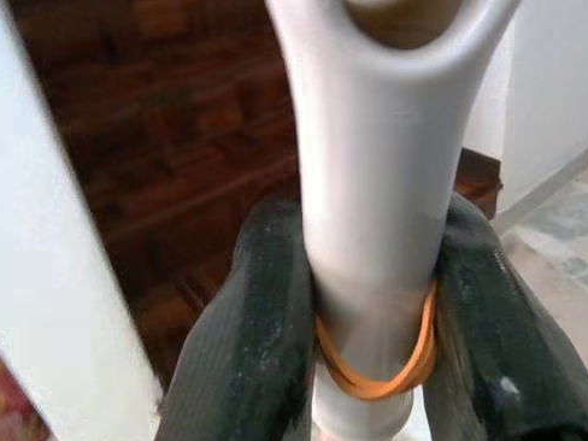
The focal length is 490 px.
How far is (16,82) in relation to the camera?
20.00 inches

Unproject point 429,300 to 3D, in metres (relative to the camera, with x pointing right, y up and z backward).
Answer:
(0.021, -0.012, -0.075)

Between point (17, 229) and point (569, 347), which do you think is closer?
point (569, 347)

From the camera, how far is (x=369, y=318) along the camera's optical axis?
0.073 metres

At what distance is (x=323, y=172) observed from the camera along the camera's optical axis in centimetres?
6.3

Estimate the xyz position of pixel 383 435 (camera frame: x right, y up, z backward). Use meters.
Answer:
(0.019, -0.046, -0.106)

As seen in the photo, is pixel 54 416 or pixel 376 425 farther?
pixel 54 416

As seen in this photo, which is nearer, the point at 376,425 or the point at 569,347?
the point at 569,347

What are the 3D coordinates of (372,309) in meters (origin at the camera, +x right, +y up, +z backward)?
(0.011, -0.013, -0.071)

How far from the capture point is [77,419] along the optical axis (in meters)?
0.756

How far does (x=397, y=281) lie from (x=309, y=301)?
0.50 inches

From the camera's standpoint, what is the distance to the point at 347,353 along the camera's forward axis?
0.077 metres

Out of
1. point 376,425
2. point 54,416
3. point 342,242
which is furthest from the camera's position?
point 54,416

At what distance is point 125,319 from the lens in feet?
2.367

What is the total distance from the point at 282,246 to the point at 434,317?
26 mm

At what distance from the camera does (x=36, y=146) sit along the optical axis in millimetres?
545

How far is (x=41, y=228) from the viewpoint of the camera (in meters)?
0.586

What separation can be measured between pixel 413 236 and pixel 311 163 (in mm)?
17

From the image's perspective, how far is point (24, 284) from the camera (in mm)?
607

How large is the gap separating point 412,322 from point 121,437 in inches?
33.81

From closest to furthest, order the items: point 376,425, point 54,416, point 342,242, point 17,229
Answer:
point 342,242
point 376,425
point 17,229
point 54,416
